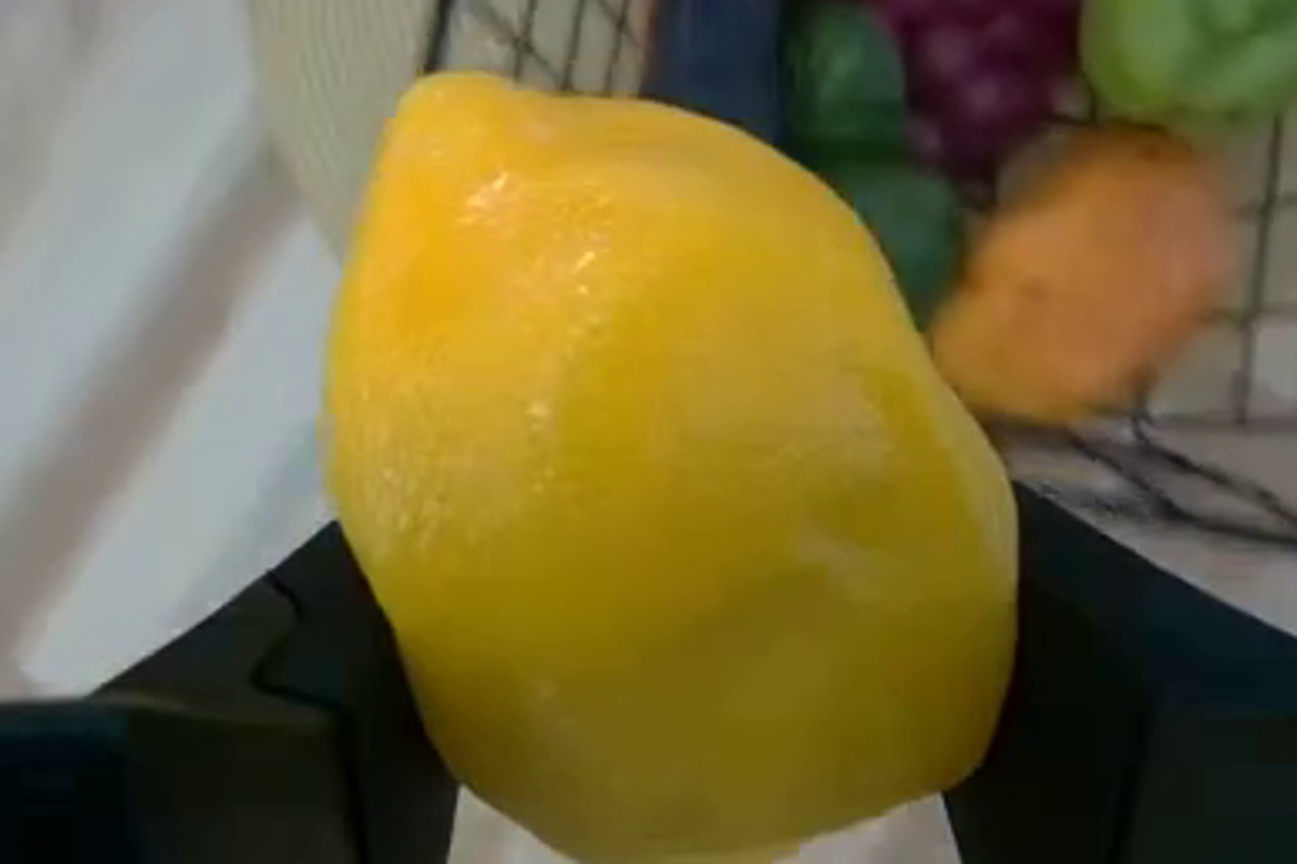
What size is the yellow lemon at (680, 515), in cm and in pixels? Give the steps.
Real size ≈ 6.2 cm
Edges: (498, 77), (813, 835)
Size in pixels = √((813 − 498)² + (835 − 77)²) = 821 px
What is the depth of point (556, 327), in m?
0.073
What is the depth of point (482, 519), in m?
0.073
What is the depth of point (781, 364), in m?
0.073
